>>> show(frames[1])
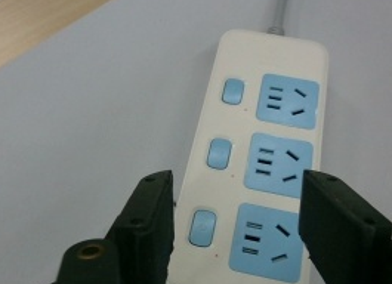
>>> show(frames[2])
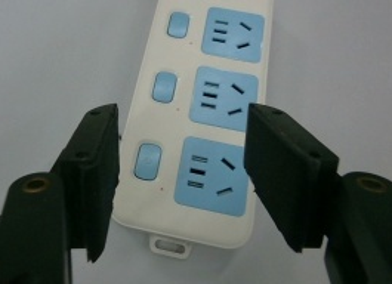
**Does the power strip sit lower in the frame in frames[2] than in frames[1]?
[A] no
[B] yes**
[A] no

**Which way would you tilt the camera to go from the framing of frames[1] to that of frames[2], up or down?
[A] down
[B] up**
[A] down

